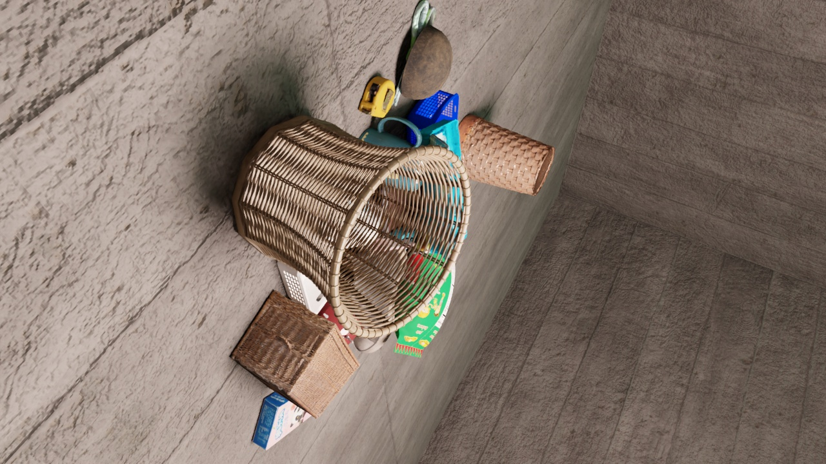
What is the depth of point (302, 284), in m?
0.856
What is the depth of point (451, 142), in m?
0.965
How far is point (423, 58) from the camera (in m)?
0.945
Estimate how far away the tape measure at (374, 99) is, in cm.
89.8
